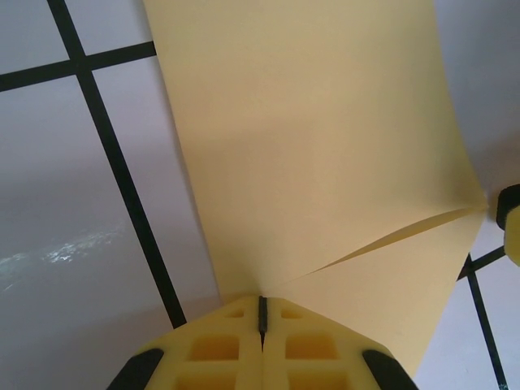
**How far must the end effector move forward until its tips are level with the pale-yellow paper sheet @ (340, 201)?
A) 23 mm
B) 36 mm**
A) 23 mm

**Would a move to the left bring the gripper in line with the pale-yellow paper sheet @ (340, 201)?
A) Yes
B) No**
B) No

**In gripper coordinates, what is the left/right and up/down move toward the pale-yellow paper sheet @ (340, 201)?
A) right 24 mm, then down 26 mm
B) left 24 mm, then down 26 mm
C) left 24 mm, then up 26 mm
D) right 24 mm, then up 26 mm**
D) right 24 mm, then up 26 mm

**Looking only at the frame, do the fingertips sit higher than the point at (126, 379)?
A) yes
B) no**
A) yes

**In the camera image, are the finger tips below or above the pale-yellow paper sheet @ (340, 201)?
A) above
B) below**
B) below

